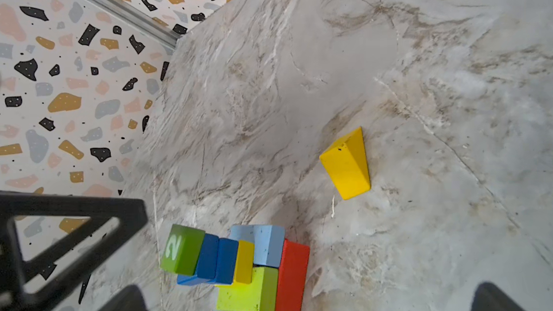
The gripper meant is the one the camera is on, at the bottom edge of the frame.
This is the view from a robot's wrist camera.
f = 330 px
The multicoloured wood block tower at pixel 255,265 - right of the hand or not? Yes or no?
No.
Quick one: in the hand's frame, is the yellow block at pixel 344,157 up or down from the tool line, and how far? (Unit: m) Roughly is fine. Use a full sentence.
The up/down offset of the yellow block at pixel 344,157 from the tool axis, in the tool frame, is 0.07 m down.
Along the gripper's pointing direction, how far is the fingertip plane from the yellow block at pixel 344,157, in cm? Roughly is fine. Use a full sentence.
Along the tool axis, the yellow block at pixel 344,157 sits beyond the tool tip by 17 cm.
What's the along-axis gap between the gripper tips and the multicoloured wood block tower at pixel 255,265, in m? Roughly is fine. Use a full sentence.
To be level with the multicoloured wood block tower at pixel 255,265, the gripper must still advance 0.13 m.
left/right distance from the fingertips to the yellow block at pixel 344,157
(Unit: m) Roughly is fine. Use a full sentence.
The sideways correction needed to align the end effector with the yellow block at pixel 344,157 is 0.03 m to the right.
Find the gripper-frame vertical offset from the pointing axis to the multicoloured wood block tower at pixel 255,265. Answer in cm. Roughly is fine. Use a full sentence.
The up/down move of the end effector in its own frame that lines it up with the multicoloured wood block tower at pixel 255,265 is 14 cm down.
